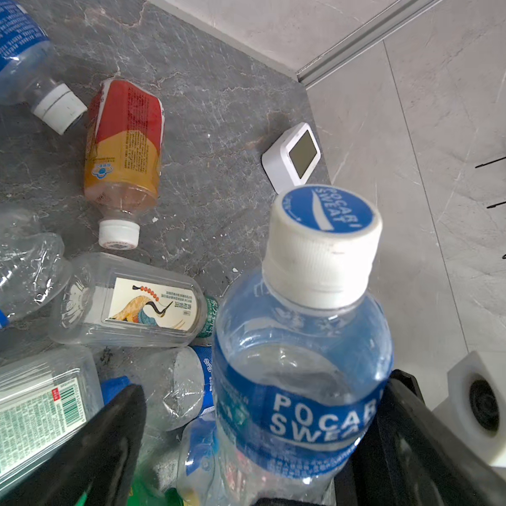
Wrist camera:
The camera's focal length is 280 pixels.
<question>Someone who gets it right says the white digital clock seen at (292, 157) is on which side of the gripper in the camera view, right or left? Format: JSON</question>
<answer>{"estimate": "right"}</answer>
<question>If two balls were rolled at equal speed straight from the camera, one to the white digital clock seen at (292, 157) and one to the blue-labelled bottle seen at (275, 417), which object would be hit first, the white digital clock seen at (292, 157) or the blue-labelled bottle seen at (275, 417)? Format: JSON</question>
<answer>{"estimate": "the blue-labelled bottle"}</answer>
